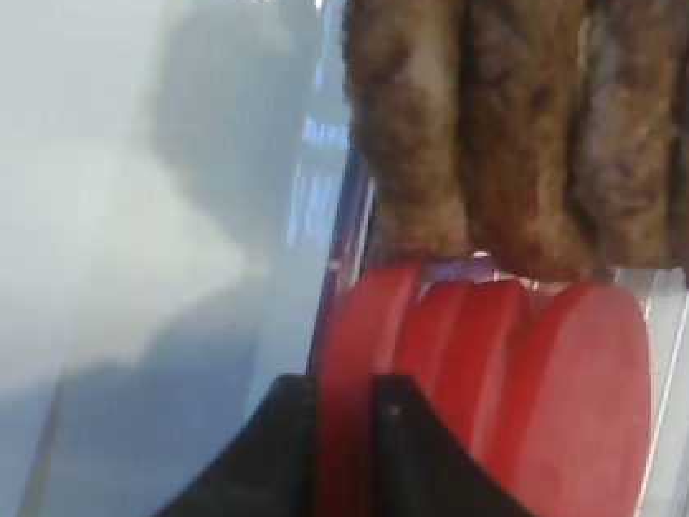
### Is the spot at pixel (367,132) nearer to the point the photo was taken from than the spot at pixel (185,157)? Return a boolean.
True

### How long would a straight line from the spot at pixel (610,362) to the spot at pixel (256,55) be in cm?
11 cm.

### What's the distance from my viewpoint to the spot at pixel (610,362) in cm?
18 cm.

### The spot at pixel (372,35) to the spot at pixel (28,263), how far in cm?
11 cm.

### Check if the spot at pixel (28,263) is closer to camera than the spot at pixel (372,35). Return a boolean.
False

